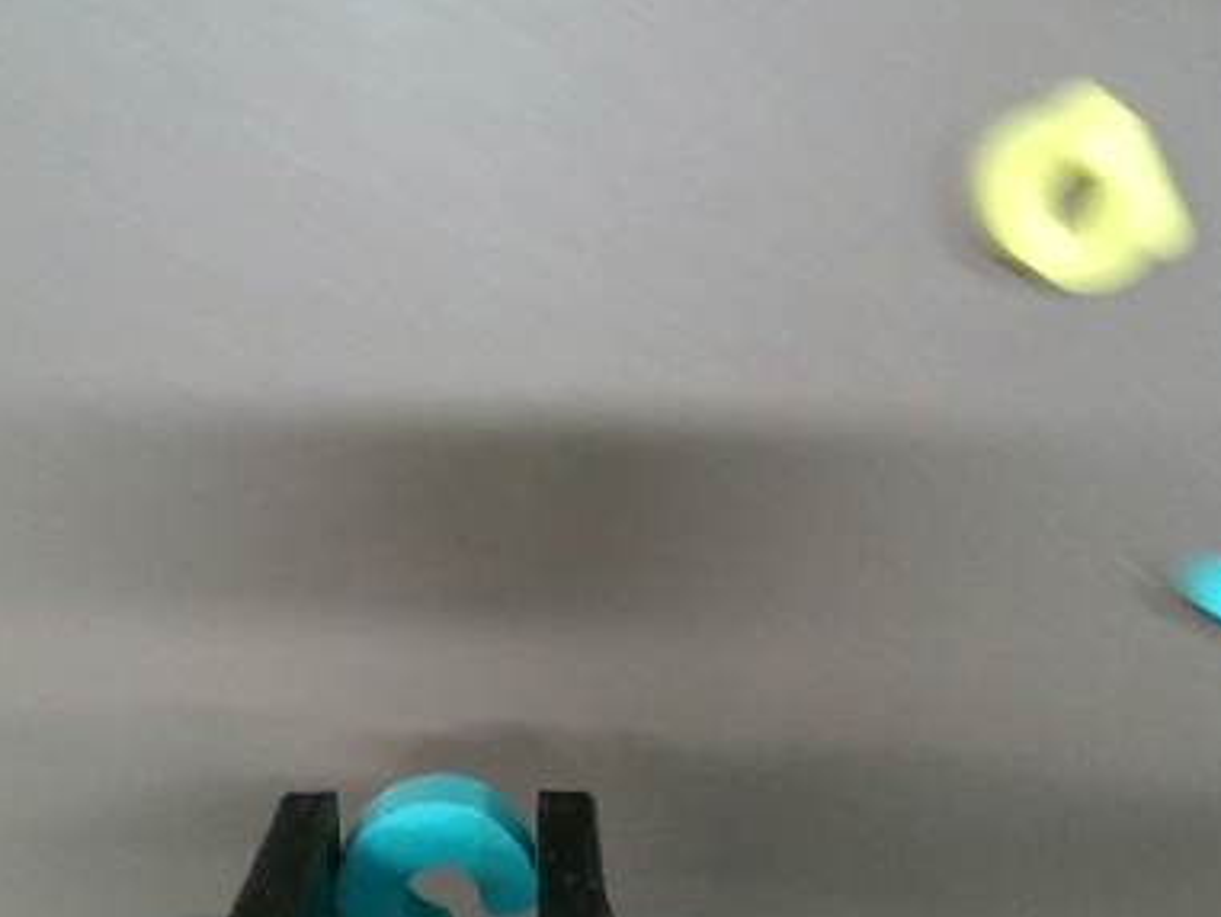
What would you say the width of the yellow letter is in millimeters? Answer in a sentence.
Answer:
The width of the yellow letter is 29 mm.
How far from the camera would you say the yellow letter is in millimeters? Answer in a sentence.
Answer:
The distance between the lens and the yellow letter is 192 mm.
